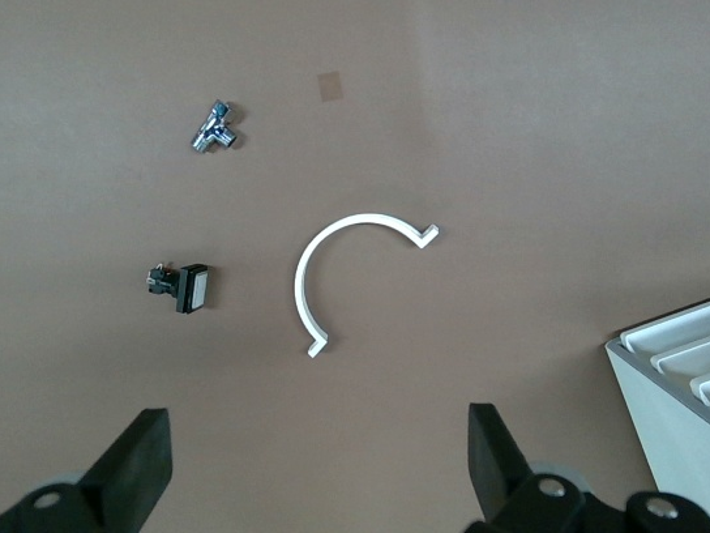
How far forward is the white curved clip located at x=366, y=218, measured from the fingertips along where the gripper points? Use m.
Roughly 0.394 m

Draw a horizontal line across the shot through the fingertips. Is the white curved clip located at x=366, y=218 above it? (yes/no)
Yes

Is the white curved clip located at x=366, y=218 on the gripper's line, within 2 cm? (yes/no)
No

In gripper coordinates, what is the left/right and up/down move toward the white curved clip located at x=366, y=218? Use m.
Right by 0.023 m, up by 0.035 m

